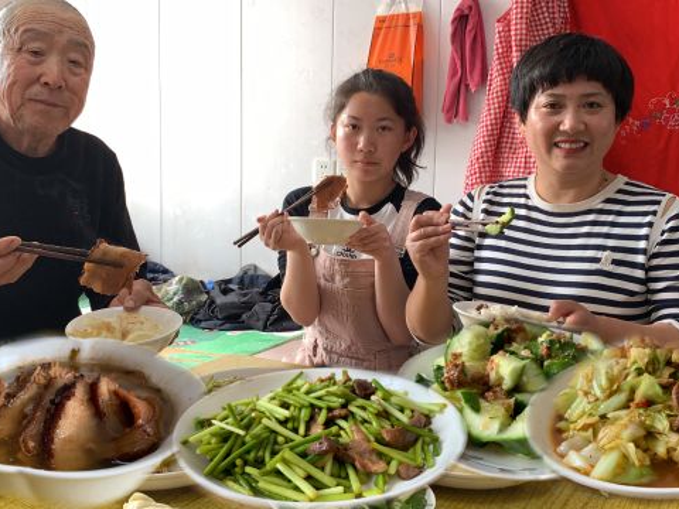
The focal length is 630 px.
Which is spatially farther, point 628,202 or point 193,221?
point 193,221

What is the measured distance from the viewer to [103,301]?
0.75 m

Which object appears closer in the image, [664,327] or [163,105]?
[664,327]

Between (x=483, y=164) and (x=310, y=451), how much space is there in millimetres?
2058

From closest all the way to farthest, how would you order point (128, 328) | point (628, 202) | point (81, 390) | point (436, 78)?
point (81, 390) < point (128, 328) < point (628, 202) < point (436, 78)

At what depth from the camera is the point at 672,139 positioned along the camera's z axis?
2.17 metres

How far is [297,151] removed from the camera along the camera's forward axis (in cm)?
333

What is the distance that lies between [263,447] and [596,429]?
0.27m

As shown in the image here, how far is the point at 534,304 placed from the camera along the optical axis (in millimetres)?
1257

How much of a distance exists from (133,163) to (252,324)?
1.61m

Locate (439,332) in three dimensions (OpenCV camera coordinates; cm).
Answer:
(16, 13, 102)

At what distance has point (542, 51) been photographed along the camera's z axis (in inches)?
46.7

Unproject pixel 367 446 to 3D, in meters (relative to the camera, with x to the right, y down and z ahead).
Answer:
(0.02, 0.16, 0.52)

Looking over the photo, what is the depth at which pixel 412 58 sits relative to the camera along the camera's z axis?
9.21 ft

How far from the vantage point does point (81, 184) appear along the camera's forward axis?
1.01m

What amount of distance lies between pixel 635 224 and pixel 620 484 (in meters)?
0.87

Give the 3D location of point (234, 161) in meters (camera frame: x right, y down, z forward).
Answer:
(-0.61, -0.53, 3.57)

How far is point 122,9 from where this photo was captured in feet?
12.2

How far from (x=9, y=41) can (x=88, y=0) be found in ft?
11.0

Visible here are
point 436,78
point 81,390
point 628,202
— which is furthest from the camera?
point 436,78

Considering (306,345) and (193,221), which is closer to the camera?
(306,345)

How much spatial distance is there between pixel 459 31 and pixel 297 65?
36.2 inches

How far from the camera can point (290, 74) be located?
329 centimetres
